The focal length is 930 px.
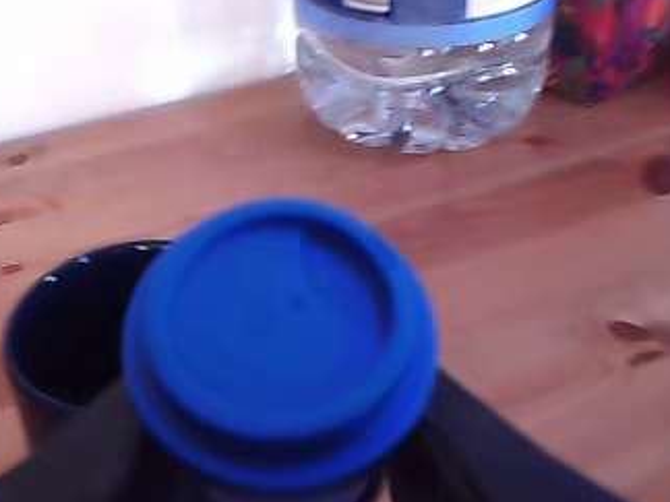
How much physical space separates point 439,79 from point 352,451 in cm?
44.2

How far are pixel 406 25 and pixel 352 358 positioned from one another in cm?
41.6

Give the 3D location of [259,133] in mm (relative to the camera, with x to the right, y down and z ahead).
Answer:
(-47, -73, 575)

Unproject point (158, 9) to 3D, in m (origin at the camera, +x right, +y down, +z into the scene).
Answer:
(-0.111, -0.152, 0.570)

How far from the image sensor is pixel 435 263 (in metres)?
0.467

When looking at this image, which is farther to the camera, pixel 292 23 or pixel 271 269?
pixel 292 23

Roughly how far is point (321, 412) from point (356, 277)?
20 millimetres

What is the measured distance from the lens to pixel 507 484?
0.296ft

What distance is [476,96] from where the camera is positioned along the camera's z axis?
0.528 m

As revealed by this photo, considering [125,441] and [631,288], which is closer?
[125,441]

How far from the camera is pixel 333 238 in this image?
10.7 centimetres

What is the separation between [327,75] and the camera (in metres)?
0.540

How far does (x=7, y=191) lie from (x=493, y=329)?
284 mm

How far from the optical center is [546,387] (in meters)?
0.400

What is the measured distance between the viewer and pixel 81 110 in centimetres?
58.5

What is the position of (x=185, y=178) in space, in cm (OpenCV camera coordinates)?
(-8.6, -4.2, 53.3)

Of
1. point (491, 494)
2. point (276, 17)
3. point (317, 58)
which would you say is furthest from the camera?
point (276, 17)

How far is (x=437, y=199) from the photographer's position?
513mm

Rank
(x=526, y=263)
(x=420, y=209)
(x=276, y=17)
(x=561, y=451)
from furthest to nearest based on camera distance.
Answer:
(x=276, y=17) → (x=420, y=209) → (x=526, y=263) → (x=561, y=451)

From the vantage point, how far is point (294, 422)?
0.088 metres

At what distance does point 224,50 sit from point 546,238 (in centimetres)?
25.3

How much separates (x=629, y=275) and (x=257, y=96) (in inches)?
10.72
